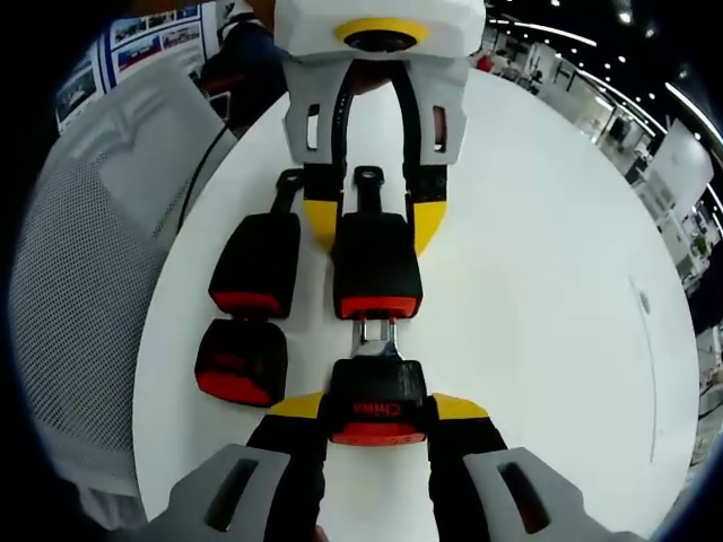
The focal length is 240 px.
- nearer of the point at column 303, row 264 and the point at column 325, row 477: the point at column 325, row 477
- nearer of the point at column 488, row 195 and the point at column 220, row 438: the point at column 220, row 438
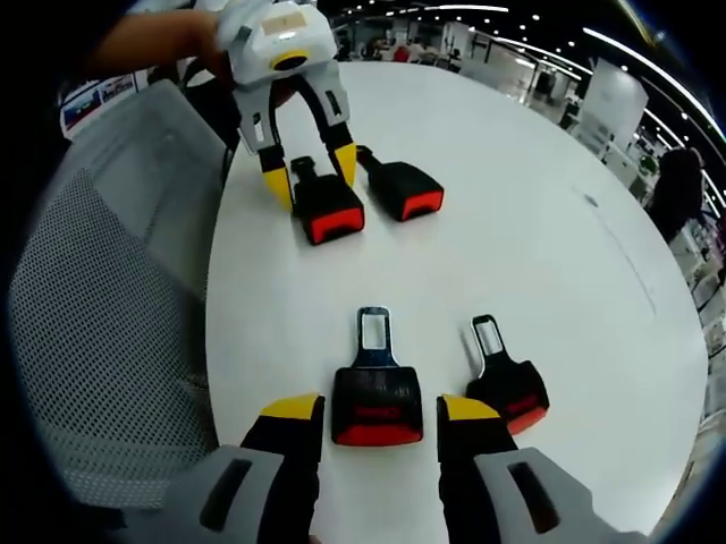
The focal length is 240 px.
- nearer of the point at column 423, row 245 and the point at column 292, row 103: the point at column 423, row 245
- nearer of the point at column 530, row 374 and the point at column 305, row 286: the point at column 530, row 374
